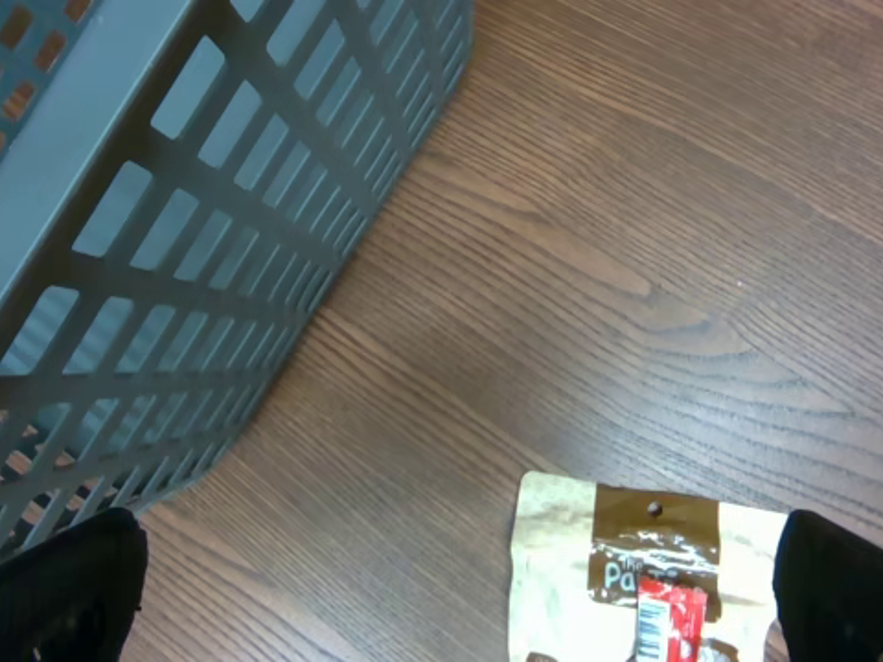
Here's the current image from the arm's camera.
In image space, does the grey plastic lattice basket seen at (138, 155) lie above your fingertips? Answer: yes
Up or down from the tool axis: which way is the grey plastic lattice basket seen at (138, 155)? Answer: up
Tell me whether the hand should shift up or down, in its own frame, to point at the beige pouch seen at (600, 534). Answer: down
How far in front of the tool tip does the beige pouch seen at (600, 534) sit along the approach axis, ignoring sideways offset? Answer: ~18.5 cm
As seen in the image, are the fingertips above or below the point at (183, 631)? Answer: above
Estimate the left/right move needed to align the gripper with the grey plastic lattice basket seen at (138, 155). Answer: left 7.5 cm
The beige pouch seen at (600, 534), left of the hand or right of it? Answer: right
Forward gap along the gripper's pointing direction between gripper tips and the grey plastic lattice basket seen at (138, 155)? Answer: ~7.6 cm
